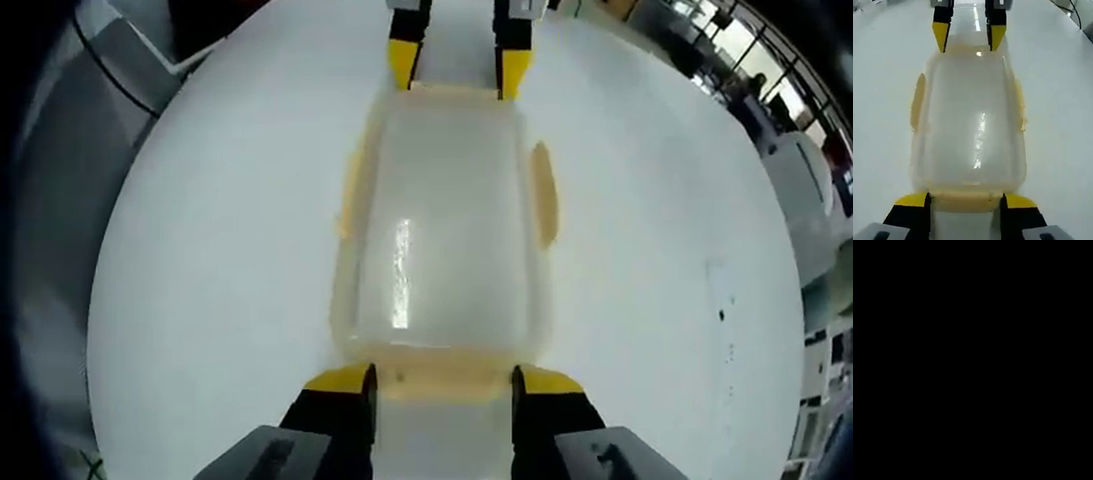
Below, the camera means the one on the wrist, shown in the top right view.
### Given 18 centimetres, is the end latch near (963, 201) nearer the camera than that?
yes

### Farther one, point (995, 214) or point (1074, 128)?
Point (1074, 128) lies farther out.

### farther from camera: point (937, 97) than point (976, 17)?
no

